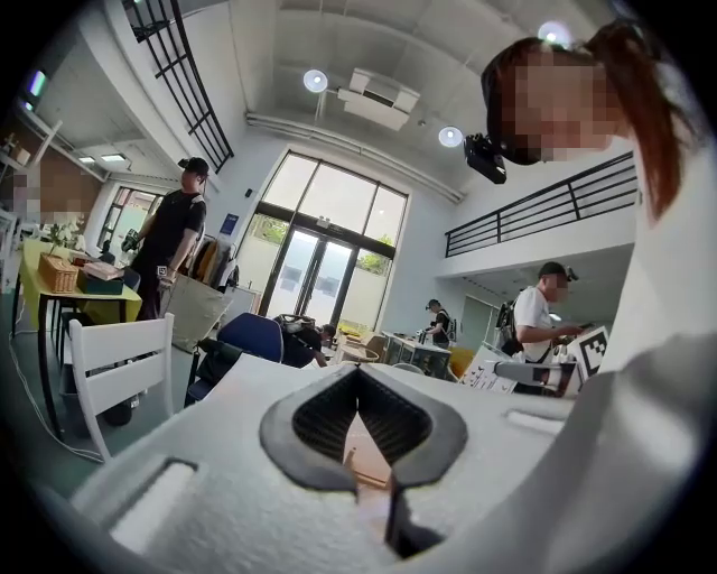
Q1. If I'm looking through this camera, how far away is the surface at x=464, y=321?
A1. Its depth is about 4.32 m.

Q2. The surface at x=462, y=192: less than 6.5 m from camera?
A2. yes

Q3. Looking at this photo, what's the depth of the surface at x=348, y=148?
A3. Roughly 3.53 m from the viewpoint.

Q4. What's the camera's distance to the surface at x=388, y=361?
A4. Somewhere near 2.92 m.

Q5. dist the surface at x=464, y=321 to the surface at x=462, y=192?
A5. Around 3.71 m, point to point.

Q6. what depth is the surface at x=255, y=296 at
A6. Roughly 2.93 m.

